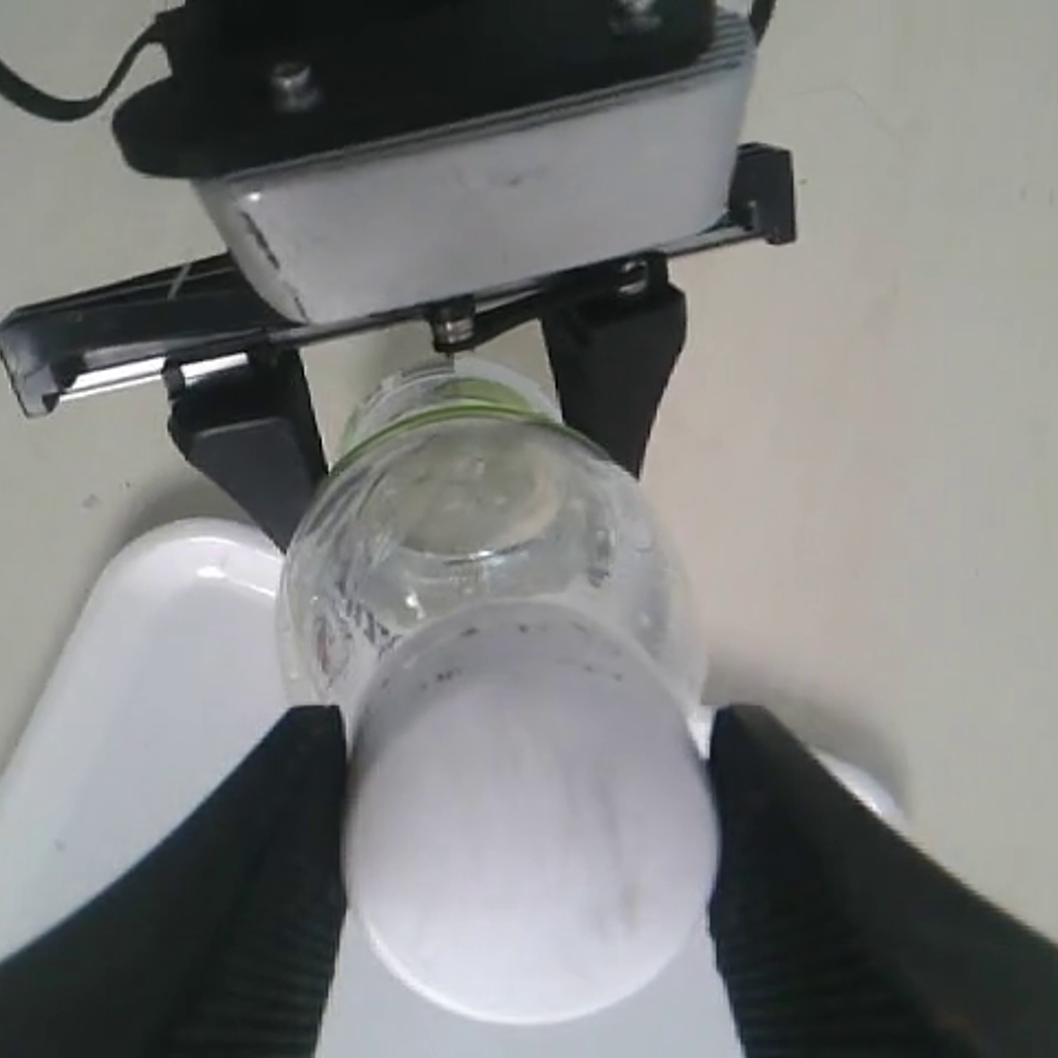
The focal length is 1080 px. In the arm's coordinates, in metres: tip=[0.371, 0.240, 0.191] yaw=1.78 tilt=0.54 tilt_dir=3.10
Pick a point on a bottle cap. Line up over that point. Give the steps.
Bottle cap: pixel (534, 807)
Where the gripper would land: (397, 710)
Offset right in the image ≈ -0.005 m (measured in the arm's xy plane; from this camera angle, the point appears right of the landing spot)
Offset up in the image ≈ 0.002 m
Image right, in the arm's axes = (cos(yaw), sin(yaw)) = (cos(1.78), sin(1.78)) = (-0.208, 0.978)
Image up, in the arm's axes = (-sin(yaw), cos(yaw)) = (-0.978, -0.208)
Move = offset right * image right + offset up * image up = -0.005 * (-0.208, 0.978) + 0.002 * (-0.978, -0.208) = (-0.001, -0.005) m
Target = tip + move = (0.371, 0.240) + (-0.001, -0.005) = (0.370, 0.235) m
Length of the move = sqrt((-0.001)^2 + (-0.005)^2) = 0.005 m
Lined up before the move (within 0.02 m)? 0.005 < 0.02, so yes
